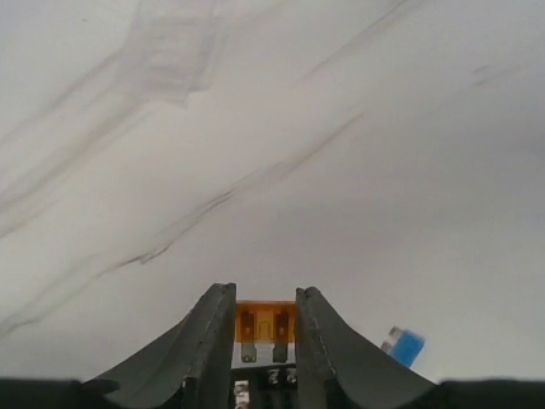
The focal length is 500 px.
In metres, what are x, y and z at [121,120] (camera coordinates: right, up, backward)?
(-0.128, 0.071, -0.427)

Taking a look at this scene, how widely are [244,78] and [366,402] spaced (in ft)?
1.06

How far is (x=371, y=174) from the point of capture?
299mm

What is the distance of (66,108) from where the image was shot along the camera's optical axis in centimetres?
47.1

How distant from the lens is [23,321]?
0.45m

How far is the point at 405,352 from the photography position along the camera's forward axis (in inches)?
10.40

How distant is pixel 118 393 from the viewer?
0.227 feet

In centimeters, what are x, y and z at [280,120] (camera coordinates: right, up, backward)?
(0.5, 5.6, -34.1)

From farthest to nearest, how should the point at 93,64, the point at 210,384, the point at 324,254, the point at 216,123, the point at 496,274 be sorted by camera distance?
the point at 93,64
the point at 216,123
the point at 324,254
the point at 496,274
the point at 210,384

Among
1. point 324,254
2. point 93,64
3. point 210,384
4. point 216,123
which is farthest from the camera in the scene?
point 93,64

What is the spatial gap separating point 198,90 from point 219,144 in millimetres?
51

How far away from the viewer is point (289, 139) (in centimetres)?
33.4

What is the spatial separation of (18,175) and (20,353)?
17.3 cm

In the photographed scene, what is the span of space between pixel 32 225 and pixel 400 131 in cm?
35.1

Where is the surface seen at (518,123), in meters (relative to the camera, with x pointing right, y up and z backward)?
(0.128, 0.042, -0.261)

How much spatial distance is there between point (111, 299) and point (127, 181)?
0.10 metres

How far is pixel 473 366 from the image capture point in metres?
0.25

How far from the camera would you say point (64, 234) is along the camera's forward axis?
439mm

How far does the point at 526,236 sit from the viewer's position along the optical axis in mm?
248

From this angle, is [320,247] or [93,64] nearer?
[320,247]

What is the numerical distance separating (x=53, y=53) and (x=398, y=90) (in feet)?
1.18

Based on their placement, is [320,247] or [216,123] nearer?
[320,247]

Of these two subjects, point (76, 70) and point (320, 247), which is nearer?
point (320, 247)
